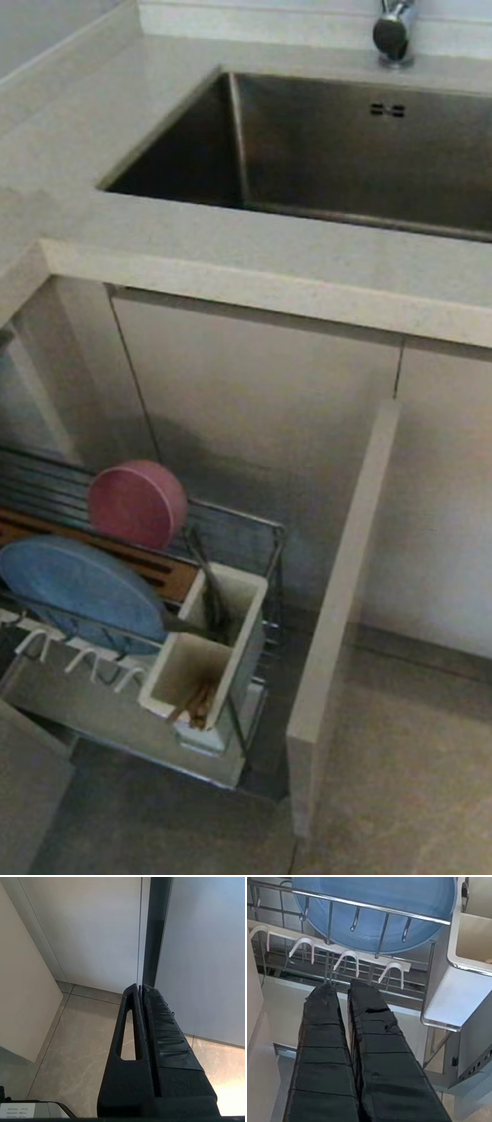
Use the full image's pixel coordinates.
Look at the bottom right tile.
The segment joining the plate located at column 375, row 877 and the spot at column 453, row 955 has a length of 13.0 centimetres.
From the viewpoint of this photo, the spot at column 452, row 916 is 49.5 centimetres away.
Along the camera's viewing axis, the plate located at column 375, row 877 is 48.9 centimetres out.
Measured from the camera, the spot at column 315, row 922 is 56.0 centimetres away.
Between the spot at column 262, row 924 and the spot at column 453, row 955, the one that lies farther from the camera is the spot at column 262, row 924.
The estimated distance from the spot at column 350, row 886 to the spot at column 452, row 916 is 12.8 centimetres.
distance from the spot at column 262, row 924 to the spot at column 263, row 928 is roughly 0.6 centimetres
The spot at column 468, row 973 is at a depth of 48.4 centimetres.
